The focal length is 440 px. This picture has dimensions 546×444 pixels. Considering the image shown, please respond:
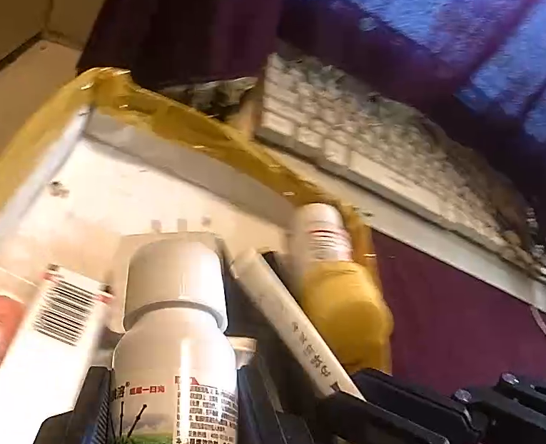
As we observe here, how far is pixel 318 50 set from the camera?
345 mm

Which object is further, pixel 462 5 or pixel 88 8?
pixel 88 8

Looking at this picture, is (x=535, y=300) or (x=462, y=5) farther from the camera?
(x=535, y=300)

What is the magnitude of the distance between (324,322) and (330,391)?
0.139ft

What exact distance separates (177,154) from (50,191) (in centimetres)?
7.5

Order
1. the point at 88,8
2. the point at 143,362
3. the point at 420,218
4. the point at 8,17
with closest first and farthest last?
the point at 143,362 → the point at 420,218 → the point at 8,17 → the point at 88,8

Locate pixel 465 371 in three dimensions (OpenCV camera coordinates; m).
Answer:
(0.148, 0.103, 0.289)

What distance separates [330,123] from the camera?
346 millimetres

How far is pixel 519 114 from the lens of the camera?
0.405 m

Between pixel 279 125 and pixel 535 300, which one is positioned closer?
pixel 279 125

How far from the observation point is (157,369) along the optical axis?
97 millimetres

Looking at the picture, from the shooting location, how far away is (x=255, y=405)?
9.7cm

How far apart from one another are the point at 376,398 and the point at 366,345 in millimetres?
45

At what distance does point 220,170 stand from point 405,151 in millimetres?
205

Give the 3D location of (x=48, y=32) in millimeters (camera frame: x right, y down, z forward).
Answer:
(-834, -782, 1455)

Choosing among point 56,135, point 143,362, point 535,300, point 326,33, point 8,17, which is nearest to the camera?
point 143,362

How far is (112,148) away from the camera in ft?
0.773

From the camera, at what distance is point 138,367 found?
0.322 ft

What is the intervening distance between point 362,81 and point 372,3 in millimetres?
74

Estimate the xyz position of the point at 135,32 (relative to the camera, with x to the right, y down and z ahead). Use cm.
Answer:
(-9.0, -13.7, 27.9)

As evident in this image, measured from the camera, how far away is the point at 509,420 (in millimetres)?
133

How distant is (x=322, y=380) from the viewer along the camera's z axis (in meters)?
0.156

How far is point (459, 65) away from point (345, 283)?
29.6 centimetres
